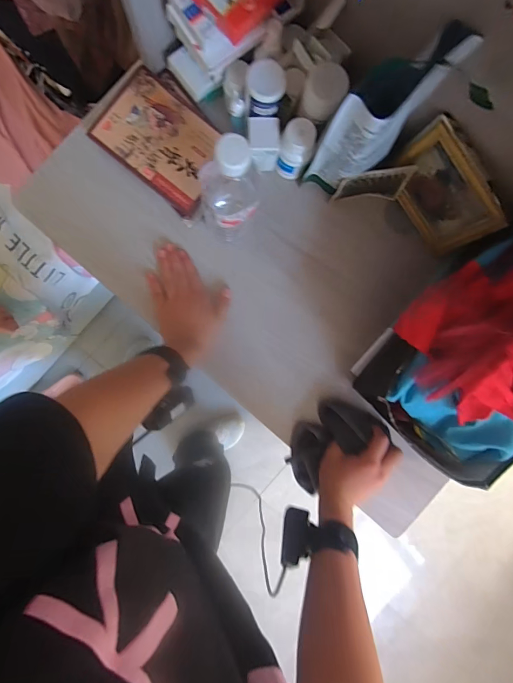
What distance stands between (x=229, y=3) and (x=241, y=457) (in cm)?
114.2

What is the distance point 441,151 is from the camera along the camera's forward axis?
457 millimetres

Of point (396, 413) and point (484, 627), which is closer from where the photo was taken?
point (396, 413)

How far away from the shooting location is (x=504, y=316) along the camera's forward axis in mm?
409

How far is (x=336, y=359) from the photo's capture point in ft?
1.85

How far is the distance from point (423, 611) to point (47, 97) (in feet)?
7.24

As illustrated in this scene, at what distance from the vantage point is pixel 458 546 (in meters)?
1.47

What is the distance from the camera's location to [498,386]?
43.1 cm

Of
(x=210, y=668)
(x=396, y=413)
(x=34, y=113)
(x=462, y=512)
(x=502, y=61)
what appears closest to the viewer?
(x=210, y=668)

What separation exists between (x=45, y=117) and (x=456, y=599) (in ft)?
7.12

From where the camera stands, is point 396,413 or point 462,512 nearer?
point 396,413

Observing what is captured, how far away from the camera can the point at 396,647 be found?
1.56 m

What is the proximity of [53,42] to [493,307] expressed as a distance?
0.82 metres

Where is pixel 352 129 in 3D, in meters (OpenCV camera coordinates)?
(0.099, -0.219, 0.363)

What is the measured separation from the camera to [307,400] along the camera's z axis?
0.56 m

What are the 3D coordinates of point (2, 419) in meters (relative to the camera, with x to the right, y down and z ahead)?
(-0.156, 0.048, 0.216)

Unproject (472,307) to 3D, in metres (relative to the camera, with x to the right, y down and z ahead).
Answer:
(0.254, -0.040, 0.415)

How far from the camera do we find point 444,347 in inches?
17.02

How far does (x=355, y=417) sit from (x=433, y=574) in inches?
58.77

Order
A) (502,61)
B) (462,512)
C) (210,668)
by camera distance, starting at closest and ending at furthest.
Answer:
(210,668) → (502,61) → (462,512)

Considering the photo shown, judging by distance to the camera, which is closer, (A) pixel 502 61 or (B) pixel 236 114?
(A) pixel 502 61

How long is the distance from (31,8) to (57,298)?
20.83 inches

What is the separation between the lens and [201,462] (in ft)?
2.68
